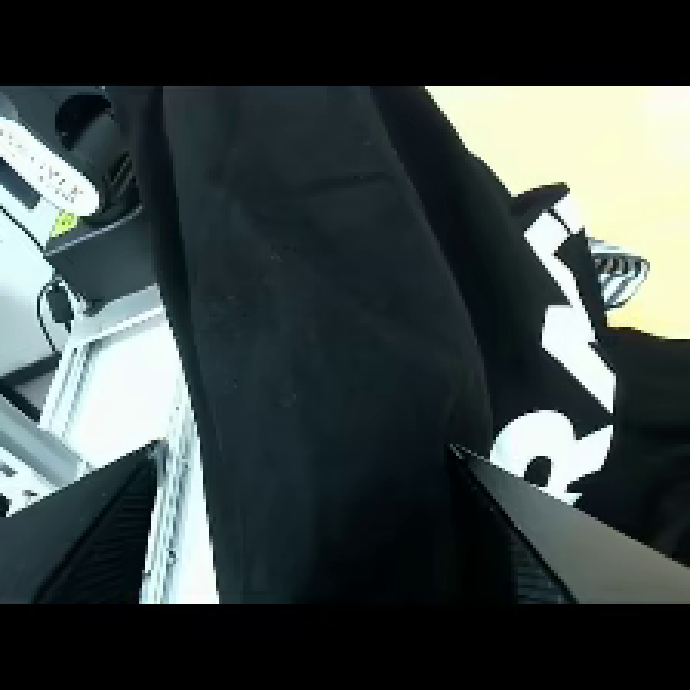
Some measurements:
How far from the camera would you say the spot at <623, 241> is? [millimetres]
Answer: 455 mm
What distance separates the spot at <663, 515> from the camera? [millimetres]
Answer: 334 mm
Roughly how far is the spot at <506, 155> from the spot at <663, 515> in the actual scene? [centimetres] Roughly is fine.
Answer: 33 cm
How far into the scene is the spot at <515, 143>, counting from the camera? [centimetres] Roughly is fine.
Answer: 57 cm
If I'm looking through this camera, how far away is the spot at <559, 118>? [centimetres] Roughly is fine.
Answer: 56 cm
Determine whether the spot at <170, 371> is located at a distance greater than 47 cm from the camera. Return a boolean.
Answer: true
